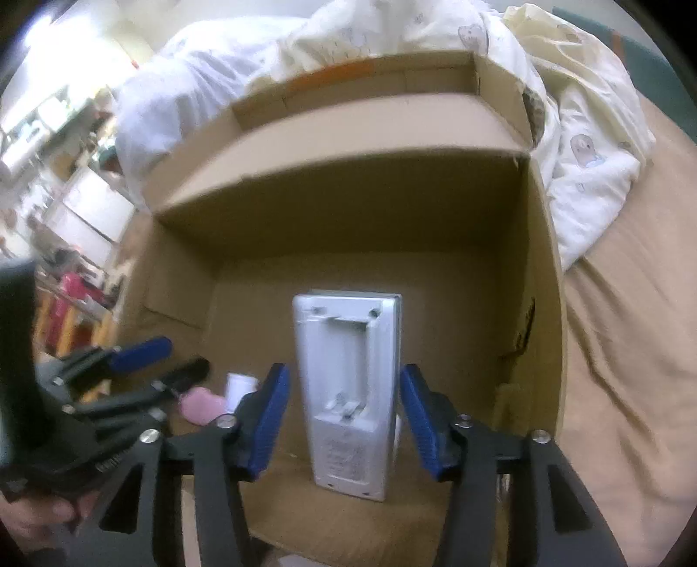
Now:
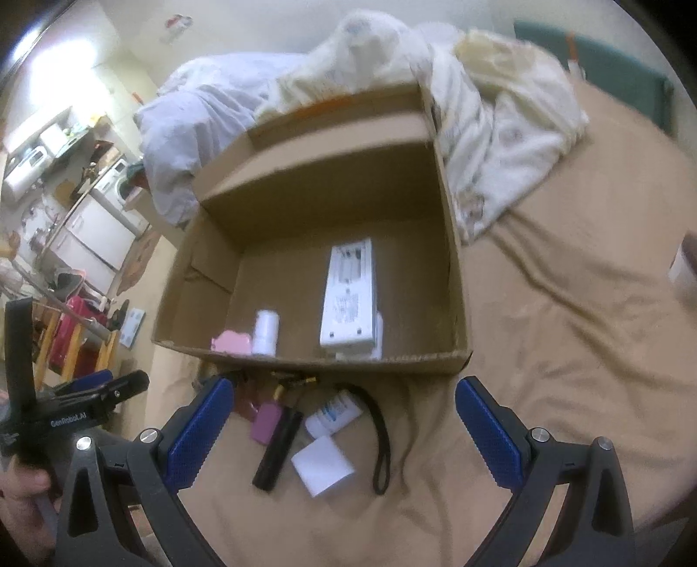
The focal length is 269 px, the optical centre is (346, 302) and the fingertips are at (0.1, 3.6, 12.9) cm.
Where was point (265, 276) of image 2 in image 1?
[245, 314]
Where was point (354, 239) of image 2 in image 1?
[371, 278]
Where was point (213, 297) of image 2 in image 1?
[179, 337]
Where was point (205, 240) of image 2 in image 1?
[163, 266]
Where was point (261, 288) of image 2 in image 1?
[241, 330]
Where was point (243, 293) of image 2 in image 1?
[218, 333]
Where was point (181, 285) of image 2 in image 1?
[134, 335]
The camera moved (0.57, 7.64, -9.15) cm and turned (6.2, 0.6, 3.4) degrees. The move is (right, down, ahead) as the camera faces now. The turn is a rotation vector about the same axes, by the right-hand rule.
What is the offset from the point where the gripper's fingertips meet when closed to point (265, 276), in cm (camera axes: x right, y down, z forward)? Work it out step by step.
Match in image 1: (245, 314)
Lens distortion: small
With the camera's turn undone = (245, 314) rotated by (-6.2, -0.6, -3.4) degrees = (242, 350)
Shift in y = 350 - 276 = 74 px
Pixels from centre = 350 - 302 = 48 px
Depth = (focal length × move down - pixels from centre × move ahead) / shift = (269 × 7.64 - 48 × (-9.15)) / 74 = (2055.16 - (-439.2)) / 74 = 2494.36 / 74 = 33.7 cm
Right of the camera ≈ -10.6 cm
Down from the camera ≈ -3.4 cm
From the fingertips = (right, down, depth) - fingertips = (-10.6, -3.4, 33.7) - (0.1, 3.6, 12.9) = (-10.7, -7.0, 20.8) cm
Between the fingers? no
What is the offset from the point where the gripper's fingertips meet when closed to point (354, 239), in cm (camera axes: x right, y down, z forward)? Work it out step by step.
Match in image 1: (371, 278)
Lens distortion: small
With the camera's turn undone = (371, 278) rotated by (-6.2, -0.6, -3.4) degrees = (367, 306)
Shift in y = 306 - 239 = 67 px
Pixels from centre = 306 - 302 = 4 px
Depth = (focal length × move down - pixels from centre × move ahead) / shift = (269 × 7.64 - 4 × (-9.15)) / 67 = (2055.16 - (-36.6)) / 67 = 2091.76 / 67 = 31.2 cm
Right of the camera ≈ 0.9 cm
Down from the camera ≈ -7.5 cm
From the fingertips = (right, down, depth) - fingertips = (0.9, -7.5, 31.2) - (0.1, 3.6, 12.9) = (0.8, -11.1, 18.3) cm
Between the fingers? no
